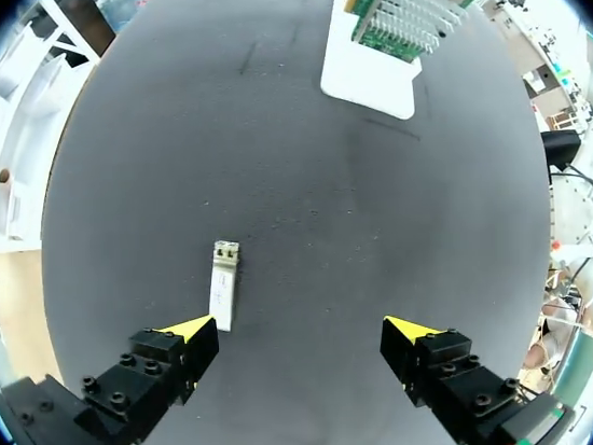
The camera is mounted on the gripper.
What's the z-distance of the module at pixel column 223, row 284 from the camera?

0.130 m.

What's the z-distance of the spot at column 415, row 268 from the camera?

0.153 m.

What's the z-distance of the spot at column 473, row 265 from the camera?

0.163 m.

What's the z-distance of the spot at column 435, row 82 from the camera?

0.173 m.

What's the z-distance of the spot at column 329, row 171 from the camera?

0.150 m.

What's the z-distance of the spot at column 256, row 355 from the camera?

0.134 m.

